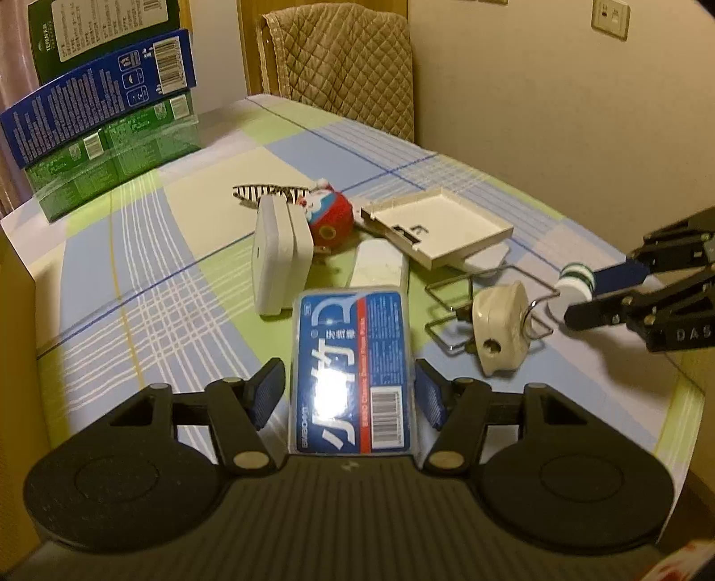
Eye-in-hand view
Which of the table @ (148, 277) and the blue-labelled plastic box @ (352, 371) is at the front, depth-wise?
The blue-labelled plastic box.
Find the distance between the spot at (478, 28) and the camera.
That's 60.6 cm.
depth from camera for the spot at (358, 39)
It's roughly 62.7 cm from the lens.
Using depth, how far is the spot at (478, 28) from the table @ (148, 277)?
Roughly 87.8 cm in a straight line.
